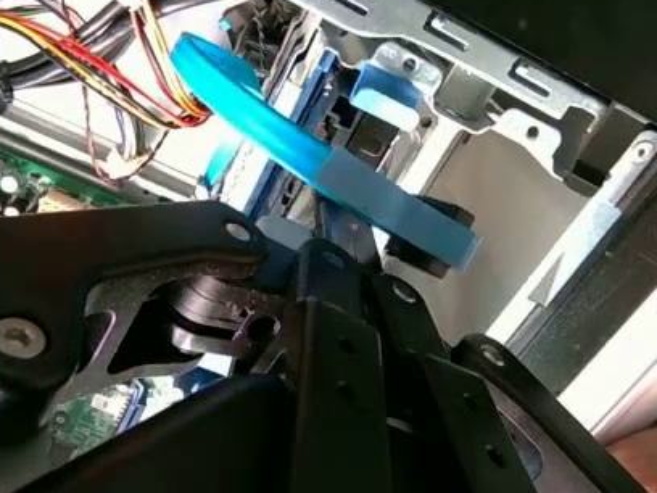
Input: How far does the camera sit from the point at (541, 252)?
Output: about 17.7cm
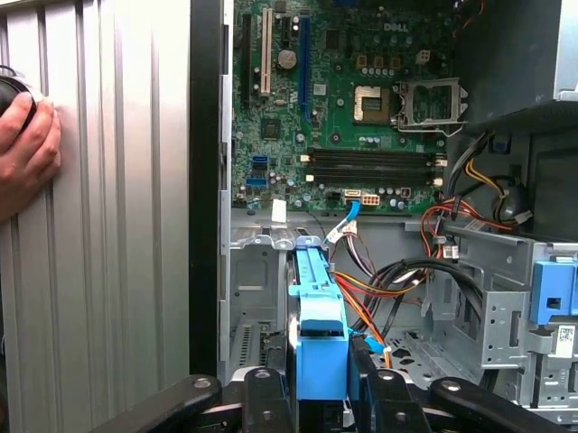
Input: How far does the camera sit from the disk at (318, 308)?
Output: about 15.2cm
